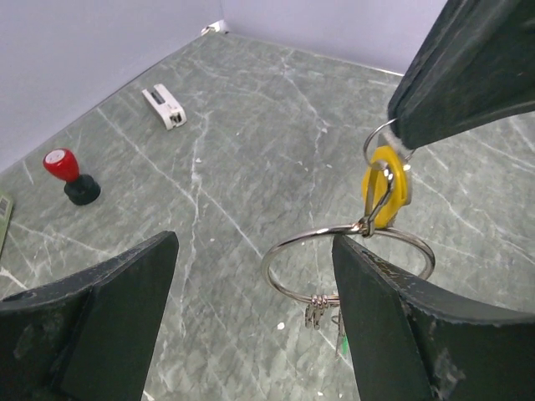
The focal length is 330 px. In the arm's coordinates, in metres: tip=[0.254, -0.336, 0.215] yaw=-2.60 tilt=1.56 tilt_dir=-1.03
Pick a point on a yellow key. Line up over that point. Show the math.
Yellow key: pixel (399, 198)
Spot straight below the gripper: (288, 360)
Gap right in the image ≈ 0.047 m
Gap up in the image ≈ -0.009 m (as if seen from straight overhead; perspective puts the point's pixel above the landing spot)
Image right, in the arm's axes = (cos(yaw), sin(yaw)) = (cos(-2.60), sin(-2.60)) = (-0.857, -0.516)
Image up, in the arm's axes = (-sin(yaw), cos(yaw)) = (0.516, -0.857)
Move = gap right × image right + gap up × image up = 0.047 × (-0.857, -0.516) + (-0.009) × (0.516, -0.857) = (-0.045, -0.017) m
Goal = tip + move = (0.254, -0.336) + (-0.045, -0.017) = (0.209, -0.353) m
Distance to move = √((-0.045)² + (-0.017)²) = 0.048 m
Lined up already (within 0.02 m)? 0.048 ≥ 0.02, so no
